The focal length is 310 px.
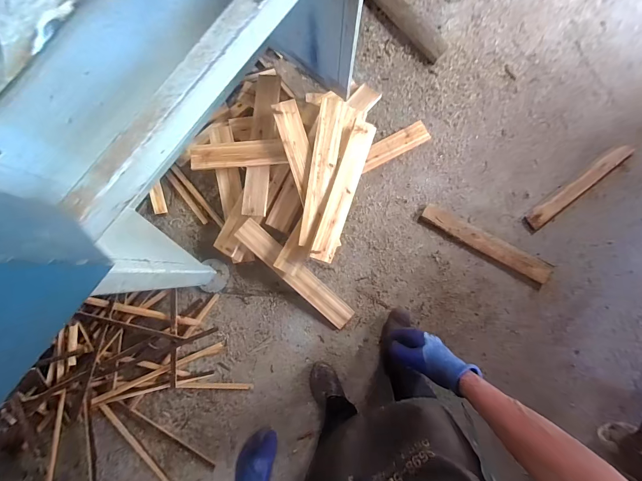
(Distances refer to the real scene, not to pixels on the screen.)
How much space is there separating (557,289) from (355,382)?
2.649 feet

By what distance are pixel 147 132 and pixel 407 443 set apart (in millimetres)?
694

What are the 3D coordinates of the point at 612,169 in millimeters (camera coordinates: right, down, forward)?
(1094, -268, 1164)

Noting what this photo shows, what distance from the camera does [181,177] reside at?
117.2 centimetres

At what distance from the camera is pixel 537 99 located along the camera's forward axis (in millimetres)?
1211

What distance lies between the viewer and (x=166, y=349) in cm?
108.3

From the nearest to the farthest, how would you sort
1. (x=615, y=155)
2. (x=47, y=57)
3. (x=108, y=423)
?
(x=47, y=57), (x=108, y=423), (x=615, y=155)

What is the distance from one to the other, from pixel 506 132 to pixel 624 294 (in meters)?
0.738

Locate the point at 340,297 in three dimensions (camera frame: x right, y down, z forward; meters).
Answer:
(0.069, 0.206, 1.119)

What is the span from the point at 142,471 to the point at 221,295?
2.098 feet

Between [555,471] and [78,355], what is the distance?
1261 mm

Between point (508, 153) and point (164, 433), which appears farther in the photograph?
point (508, 153)

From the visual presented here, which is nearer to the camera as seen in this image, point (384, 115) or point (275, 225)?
point (275, 225)

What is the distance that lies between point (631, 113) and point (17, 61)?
180.5 centimetres

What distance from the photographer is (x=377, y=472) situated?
1.834 feet

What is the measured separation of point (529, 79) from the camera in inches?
48.15

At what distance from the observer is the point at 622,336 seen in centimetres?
111.6

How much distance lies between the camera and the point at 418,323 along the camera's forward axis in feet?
3.656

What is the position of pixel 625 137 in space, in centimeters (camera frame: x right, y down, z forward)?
(114.6, -39.0, 116.6)

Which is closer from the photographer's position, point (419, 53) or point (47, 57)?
point (47, 57)

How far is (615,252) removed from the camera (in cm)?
115.8

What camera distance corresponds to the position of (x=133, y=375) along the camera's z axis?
42.00 inches

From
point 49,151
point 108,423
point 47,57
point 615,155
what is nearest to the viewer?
point 47,57
